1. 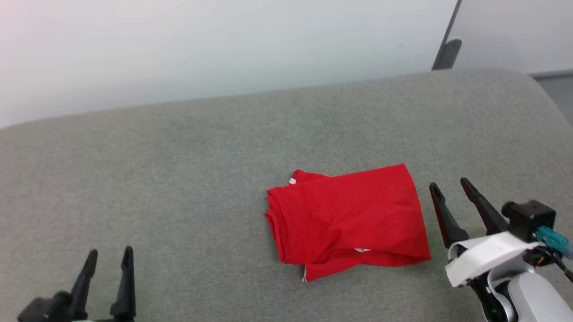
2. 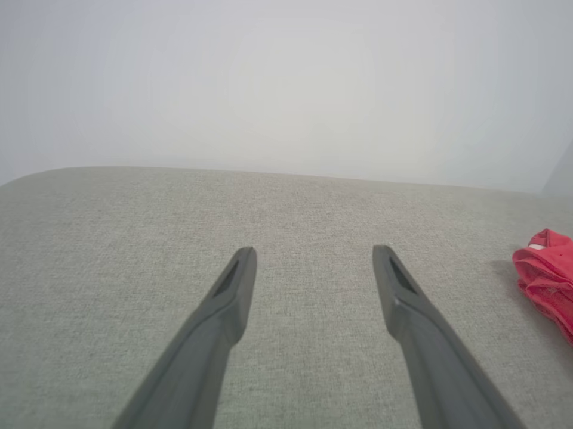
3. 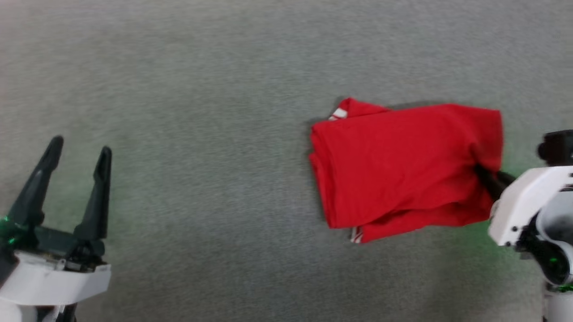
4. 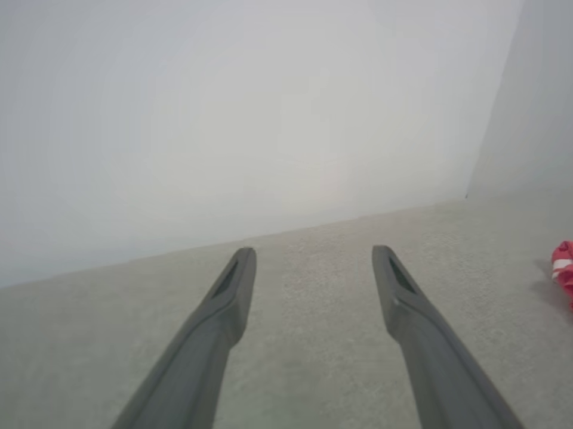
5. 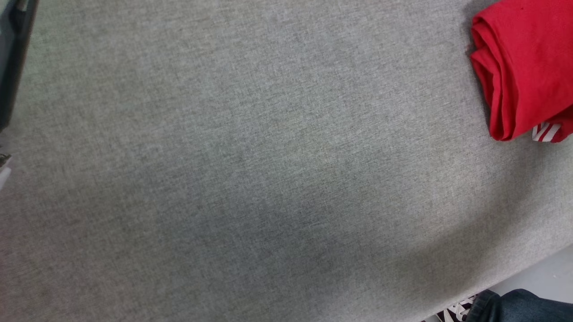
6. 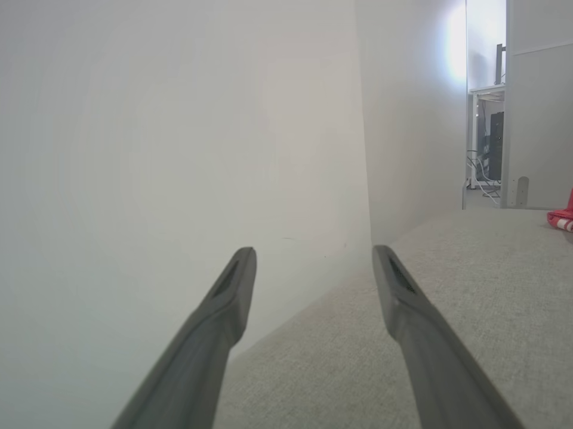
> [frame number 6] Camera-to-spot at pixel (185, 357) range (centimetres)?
6.8
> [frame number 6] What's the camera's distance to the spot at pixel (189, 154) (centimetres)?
30.6
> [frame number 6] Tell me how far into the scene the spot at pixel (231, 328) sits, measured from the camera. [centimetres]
8.3
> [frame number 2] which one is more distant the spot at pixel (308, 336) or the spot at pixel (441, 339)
spot at pixel (308, 336)
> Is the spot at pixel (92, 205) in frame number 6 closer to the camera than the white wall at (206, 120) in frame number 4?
Yes
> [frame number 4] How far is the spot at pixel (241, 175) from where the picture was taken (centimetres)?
43.9
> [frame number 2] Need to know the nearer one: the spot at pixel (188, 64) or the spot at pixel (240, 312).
spot at pixel (240, 312)
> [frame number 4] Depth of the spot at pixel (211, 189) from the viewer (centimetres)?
43.2
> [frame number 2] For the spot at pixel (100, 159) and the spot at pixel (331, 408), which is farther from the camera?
spot at pixel (100, 159)
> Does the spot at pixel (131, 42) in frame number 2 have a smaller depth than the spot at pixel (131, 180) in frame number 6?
No
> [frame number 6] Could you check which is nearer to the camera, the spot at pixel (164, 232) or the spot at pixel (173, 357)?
spot at pixel (173, 357)
